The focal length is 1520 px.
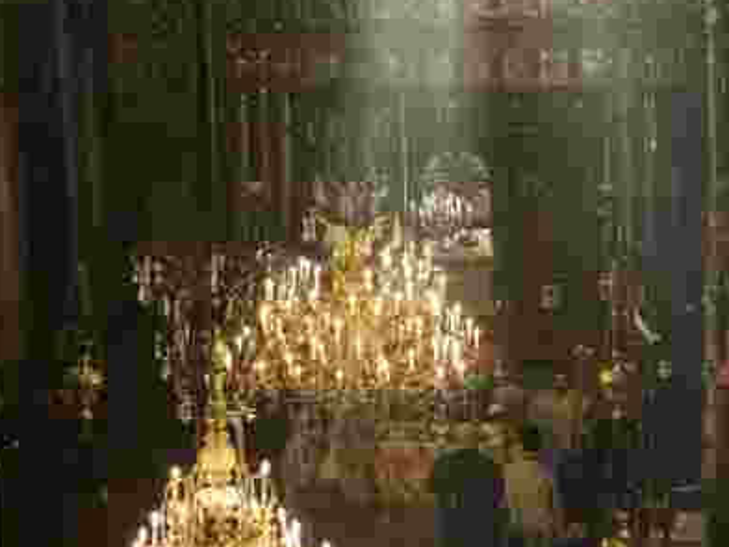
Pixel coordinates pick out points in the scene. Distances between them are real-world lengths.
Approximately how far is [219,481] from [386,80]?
9177 mm

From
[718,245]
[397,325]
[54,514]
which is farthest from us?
[718,245]

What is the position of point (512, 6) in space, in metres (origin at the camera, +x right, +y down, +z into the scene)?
(1.47, -2.64, 14.92)

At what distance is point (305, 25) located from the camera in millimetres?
14700

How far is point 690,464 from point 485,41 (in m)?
4.75

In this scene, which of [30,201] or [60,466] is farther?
[30,201]

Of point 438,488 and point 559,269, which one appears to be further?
point 559,269

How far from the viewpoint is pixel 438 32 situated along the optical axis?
15315mm

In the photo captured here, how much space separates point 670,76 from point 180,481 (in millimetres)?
9357

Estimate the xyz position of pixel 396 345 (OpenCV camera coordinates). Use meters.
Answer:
(0.21, 0.48, 10.31)

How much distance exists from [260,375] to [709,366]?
515cm

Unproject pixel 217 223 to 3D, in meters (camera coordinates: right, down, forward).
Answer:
(-1.60, -0.55, 16.68)

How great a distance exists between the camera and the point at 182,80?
16393 millimetres

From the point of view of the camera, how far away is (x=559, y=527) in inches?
455

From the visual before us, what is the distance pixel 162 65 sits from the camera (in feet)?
54.3

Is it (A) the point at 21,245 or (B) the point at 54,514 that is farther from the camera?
(A) the point at 21,245

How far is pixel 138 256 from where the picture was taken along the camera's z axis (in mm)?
12836

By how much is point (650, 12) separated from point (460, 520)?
19.0 feet

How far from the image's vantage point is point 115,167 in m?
17.2

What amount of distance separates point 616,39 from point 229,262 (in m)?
5.64

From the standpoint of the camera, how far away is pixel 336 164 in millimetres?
16244

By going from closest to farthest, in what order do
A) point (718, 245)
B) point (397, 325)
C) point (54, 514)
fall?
1. point (397, 325)
2. point (54, 514)
3. point (718, 245)

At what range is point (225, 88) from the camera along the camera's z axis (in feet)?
50.8
